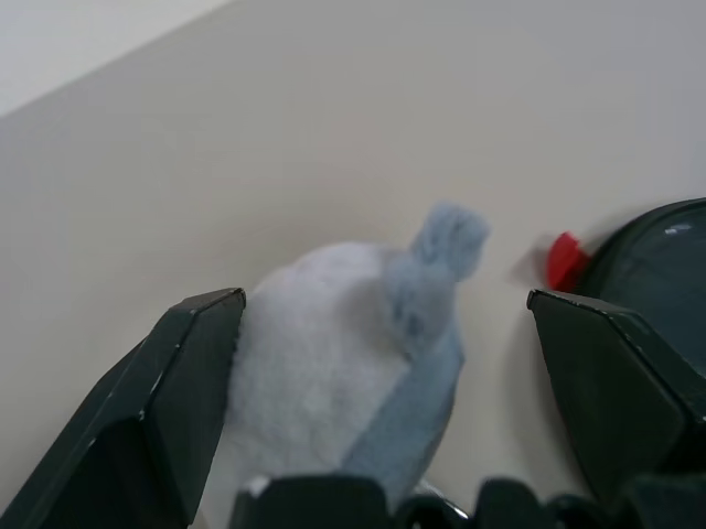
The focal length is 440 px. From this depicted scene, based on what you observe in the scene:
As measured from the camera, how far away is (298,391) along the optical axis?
0.281 feet

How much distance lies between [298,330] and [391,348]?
0.02 m

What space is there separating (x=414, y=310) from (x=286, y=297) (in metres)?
0.03

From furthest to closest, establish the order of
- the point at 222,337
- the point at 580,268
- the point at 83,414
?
the point at 580,268, the point at 222,337, the point at 83,414

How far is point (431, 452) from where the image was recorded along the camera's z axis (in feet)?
0.28

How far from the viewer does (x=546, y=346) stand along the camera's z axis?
0.299 ft

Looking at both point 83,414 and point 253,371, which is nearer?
point 83,414

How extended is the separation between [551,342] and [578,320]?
10 mm

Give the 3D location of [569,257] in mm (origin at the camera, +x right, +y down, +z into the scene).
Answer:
(85, -4, 170)

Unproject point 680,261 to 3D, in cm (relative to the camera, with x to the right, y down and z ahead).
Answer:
(12.9, -0.2, 16.9)

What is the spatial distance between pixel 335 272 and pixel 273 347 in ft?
0.07

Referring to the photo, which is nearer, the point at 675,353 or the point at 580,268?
the point at 675,353

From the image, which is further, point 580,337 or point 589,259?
point 589,259

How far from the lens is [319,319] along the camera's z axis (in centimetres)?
9.2

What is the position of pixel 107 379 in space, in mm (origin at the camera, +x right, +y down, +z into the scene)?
(-36, 17, 63)

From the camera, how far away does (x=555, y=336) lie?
3.50 inches

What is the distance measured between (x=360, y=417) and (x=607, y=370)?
0.04 m

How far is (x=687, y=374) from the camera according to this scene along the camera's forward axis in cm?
6.3

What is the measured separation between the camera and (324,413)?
8.3 centimetres

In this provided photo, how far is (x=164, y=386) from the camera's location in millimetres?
62

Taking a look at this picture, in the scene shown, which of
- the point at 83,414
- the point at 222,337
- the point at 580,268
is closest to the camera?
the point at 83,414

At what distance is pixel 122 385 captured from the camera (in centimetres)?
6.2
